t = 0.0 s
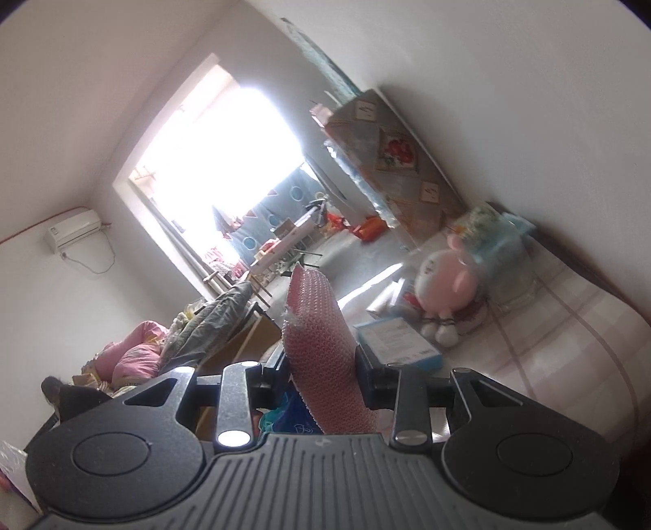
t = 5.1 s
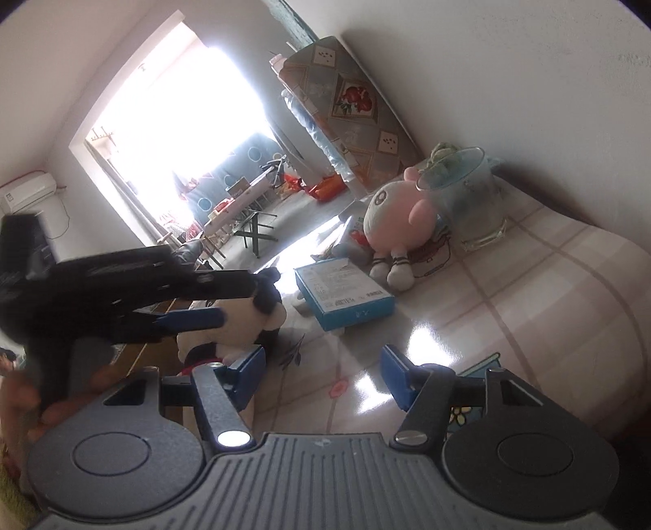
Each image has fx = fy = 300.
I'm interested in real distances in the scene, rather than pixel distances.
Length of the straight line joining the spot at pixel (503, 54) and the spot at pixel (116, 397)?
About 31.6 cm.
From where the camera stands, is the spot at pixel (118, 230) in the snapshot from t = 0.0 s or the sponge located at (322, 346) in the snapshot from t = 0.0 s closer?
The sponge located at (322, 346) in the snapshot from t = 0.0 s is in front.
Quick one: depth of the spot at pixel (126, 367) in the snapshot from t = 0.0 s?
Depth: 108.6 cm.
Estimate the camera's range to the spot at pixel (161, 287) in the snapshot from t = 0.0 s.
I'd estimate 328.5 cm.
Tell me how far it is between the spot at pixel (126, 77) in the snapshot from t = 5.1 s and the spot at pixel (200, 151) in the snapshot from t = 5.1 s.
roughly 143.4 cm
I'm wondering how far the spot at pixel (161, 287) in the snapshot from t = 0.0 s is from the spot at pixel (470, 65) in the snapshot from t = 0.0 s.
roughly 374.0 cm
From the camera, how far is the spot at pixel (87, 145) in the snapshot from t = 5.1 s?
Around 256.8 cm.
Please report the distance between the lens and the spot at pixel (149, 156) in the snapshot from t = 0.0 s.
Depth: 346.7 cm.
